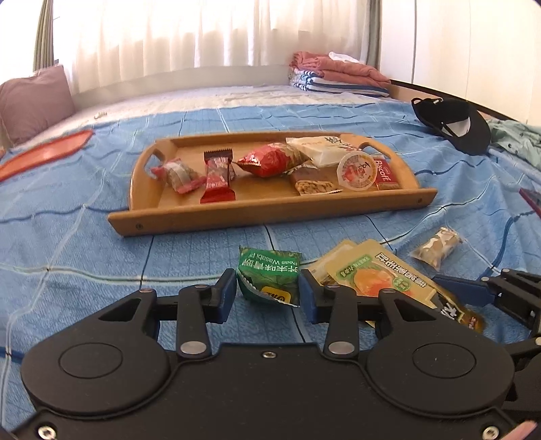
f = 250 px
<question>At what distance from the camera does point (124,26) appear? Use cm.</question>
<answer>The z-distance from the camera to point (124,26) is 106.9 cm.</answer>
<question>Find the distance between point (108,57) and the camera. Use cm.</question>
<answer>Relative to the camera, point (108,57) sits at a depth of 115.0 cm.</answer>
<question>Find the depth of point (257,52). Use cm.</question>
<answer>The range from the camera to point (257,52) is 139.7 cm.</answer>
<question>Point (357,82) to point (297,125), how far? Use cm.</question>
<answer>Taking depth into account, point (357,82) and point (297,125) are 99.8 cm apart.</answer>
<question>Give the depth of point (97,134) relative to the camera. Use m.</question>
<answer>Measured from the camera, point (97,134) is 0.568 m away.</answer>
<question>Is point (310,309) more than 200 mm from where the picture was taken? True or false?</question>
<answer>false</answer>
